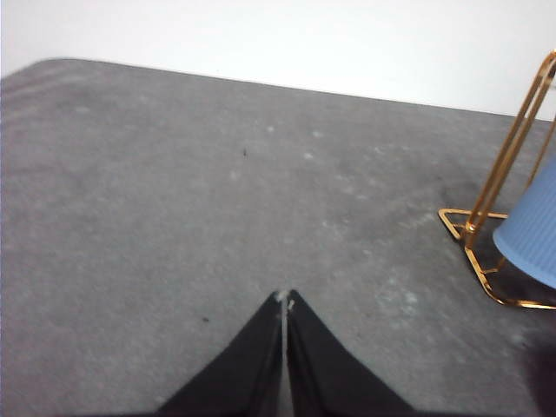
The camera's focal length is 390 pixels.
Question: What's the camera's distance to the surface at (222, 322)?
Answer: approx. 26.1 centimeters

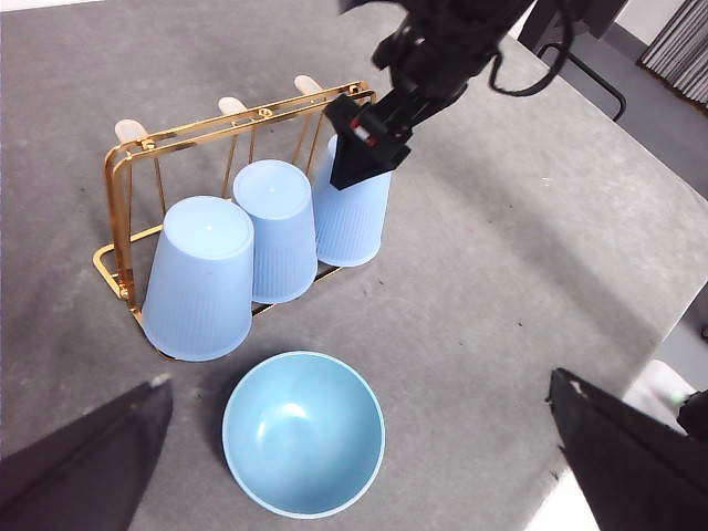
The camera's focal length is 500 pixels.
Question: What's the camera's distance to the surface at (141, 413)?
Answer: approx. 10.6 centimeters

